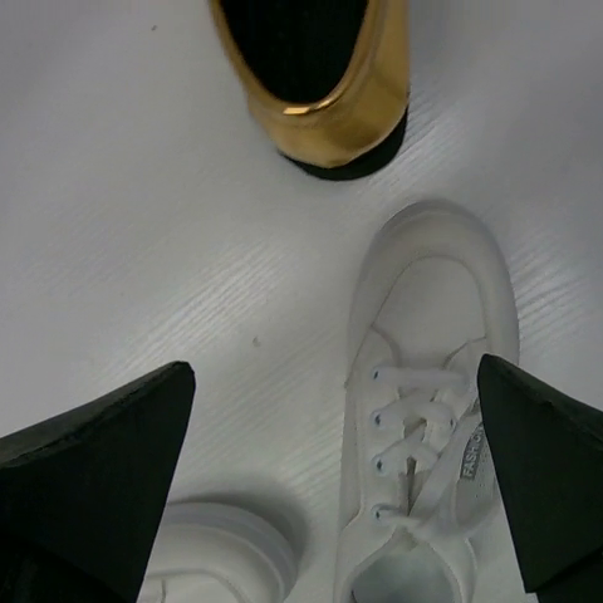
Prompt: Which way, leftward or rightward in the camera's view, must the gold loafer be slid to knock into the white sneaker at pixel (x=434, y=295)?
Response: rightward

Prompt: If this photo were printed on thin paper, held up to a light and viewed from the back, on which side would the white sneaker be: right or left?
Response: left

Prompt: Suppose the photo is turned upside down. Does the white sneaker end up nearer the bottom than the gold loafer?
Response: no

